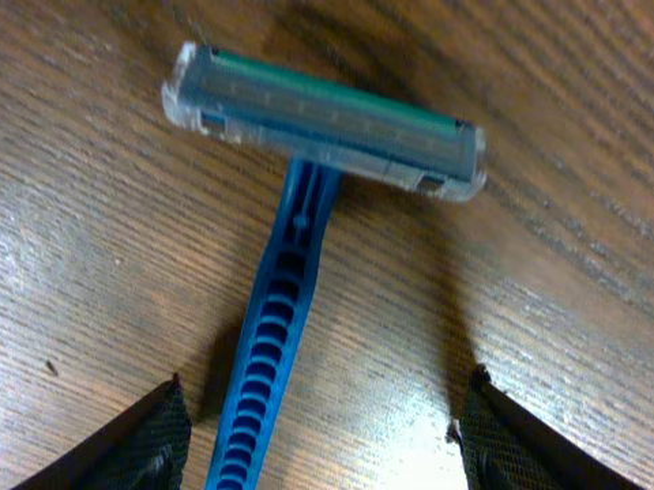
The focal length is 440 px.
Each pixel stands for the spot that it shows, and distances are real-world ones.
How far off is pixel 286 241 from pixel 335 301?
18mm

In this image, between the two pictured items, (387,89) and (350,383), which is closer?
(387,89)

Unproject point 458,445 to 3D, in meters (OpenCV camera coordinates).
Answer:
(0.030, 0.046, 0.101)

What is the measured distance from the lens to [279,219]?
78mm

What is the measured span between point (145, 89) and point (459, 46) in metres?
0.05

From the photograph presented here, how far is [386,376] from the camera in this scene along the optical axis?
94mm

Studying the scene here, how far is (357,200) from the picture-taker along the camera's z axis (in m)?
0.08

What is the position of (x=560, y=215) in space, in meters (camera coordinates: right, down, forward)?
(0.043, -0.005, 0.081)

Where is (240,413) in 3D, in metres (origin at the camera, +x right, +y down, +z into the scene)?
(-0.017, 0.033, 0.087)

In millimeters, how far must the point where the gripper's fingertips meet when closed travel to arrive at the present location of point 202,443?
31

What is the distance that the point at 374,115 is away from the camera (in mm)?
64

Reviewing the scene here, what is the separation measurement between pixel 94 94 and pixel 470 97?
63 millimetres

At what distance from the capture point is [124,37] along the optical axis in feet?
0.23

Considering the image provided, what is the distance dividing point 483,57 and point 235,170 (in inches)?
1.80

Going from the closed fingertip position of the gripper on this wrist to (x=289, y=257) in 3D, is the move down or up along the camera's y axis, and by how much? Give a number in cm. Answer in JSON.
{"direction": "up", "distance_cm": 3.2}

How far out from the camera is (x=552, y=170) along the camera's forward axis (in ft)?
0.26

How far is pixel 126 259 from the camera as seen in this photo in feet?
0.28

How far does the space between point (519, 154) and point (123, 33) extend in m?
0.07

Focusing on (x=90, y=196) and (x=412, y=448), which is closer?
(x=90, y=196)

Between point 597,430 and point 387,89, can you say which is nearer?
point 387,89

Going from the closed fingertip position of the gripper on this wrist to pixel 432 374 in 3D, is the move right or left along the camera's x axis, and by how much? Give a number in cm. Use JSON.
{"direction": "right", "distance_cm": 2.4}

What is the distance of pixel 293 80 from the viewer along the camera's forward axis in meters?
0.06

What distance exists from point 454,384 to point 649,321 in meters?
0.04

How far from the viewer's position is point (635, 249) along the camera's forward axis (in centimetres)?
8.4

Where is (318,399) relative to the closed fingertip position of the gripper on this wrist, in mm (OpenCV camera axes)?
(-1, 0, 2)
